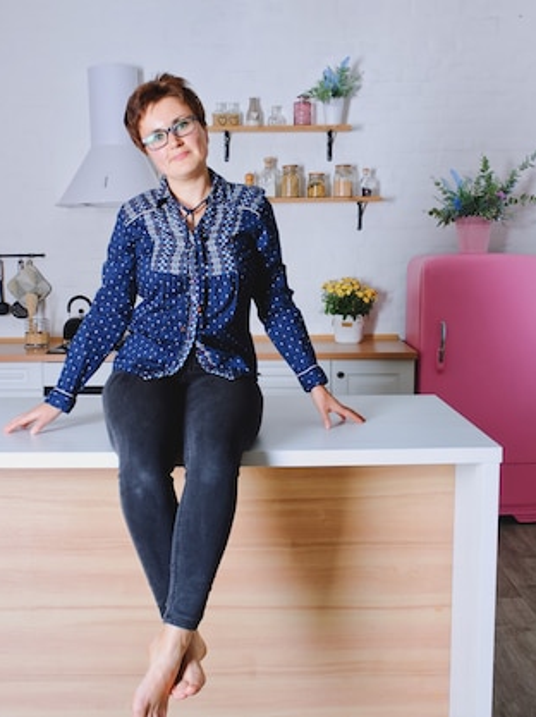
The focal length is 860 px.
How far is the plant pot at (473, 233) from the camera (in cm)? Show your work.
Edge pixels: (454, 227), (492, 227)
Actual span ≈ 16.4 cm
Apparent span = 492 - 454 = 38 px
Depth = focal length · actual span / apparent span = 860 · 16.4 / 38 = 371.2 cm
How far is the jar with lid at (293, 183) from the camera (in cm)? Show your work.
Edge pixels: (292, 164), (292, 198)
Actual span ≈ 15.7 cm
Apparent span = 198 - 164 = 34 px
Depth = focal length · actual span / apparent span = 860 · 15.7 / 34 = 397.1 cm
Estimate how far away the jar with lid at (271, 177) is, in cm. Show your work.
Edge pixels: (271, 156), (268, 196)
Actual span ≈ 18.7 cm
Apparent span = √((271 - 268)² + (196 - 156)²) = 40 px
Depth = focal length · actual span / apparent span = 860 · 18.7 / 40 = 402.1 cm
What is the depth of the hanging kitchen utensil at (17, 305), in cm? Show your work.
Edge pixels: (17, 261), (21, 319)
Actual span ≈ 27.5 cm
Apparent span = √((21 - 17)² + (319 - 261)²) = 58 px
Depth = focal length · actual span / apparent span = 860 · 27.5 / 58 = 407.8 cm
